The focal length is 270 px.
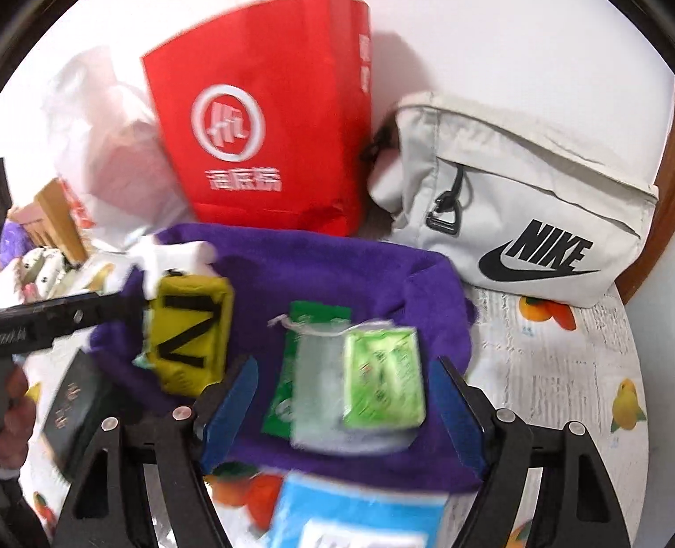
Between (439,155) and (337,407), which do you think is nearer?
(337,407)

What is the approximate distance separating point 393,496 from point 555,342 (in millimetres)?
228

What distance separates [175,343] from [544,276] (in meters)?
0.343

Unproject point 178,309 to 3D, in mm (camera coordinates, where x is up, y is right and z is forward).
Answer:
(-29, -138, 205)

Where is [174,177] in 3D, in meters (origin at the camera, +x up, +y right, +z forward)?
(0.140, -0.231, 0.319)

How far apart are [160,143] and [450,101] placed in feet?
1.297

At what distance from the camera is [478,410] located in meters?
0.069

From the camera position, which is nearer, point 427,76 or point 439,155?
point 439,155

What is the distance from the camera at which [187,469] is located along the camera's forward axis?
0.046 m

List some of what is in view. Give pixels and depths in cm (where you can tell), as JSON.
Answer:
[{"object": "dark green booklet", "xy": [72, 411]}, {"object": "grey Nike bag", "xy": [528, 208], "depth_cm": 18.6}, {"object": "purple fleece basket", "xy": [320, 261], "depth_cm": 27.6}, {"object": "blue packet", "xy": [360, 522]}, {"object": "red paper bag", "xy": [267, 137], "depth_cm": 22.3}]

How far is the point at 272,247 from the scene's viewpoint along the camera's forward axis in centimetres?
28.7

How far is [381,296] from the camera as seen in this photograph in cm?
24.9

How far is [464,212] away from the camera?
0.217 metres

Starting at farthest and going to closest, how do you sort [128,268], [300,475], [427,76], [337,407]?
[128,268] > [427,76] > [337,407] > [300,475]

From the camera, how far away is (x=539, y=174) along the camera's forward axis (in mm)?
174

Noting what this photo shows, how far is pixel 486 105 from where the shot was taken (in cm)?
17.5

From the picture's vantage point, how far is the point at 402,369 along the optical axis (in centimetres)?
17.0

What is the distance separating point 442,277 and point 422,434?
13.2cm
